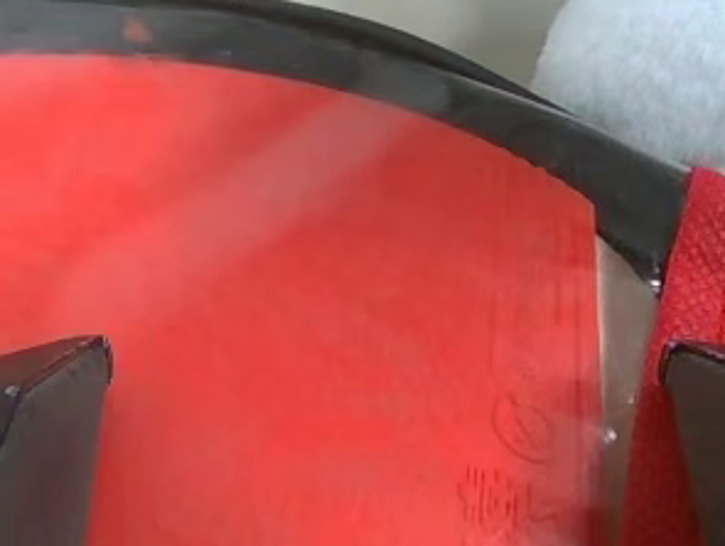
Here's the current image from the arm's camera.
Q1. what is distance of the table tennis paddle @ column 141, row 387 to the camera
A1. I'd estimate 0.108 meters.

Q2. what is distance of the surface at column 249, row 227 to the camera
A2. I'd estimate 0.123 meters.

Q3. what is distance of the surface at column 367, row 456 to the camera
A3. I'd estimate 0.106 meters.

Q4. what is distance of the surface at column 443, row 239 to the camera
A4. I'd estimate 0.124 meters.

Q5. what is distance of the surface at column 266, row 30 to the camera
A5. I'd estimate 0.143 meters.

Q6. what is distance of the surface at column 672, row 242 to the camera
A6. I'd estimate 0.120 meters.

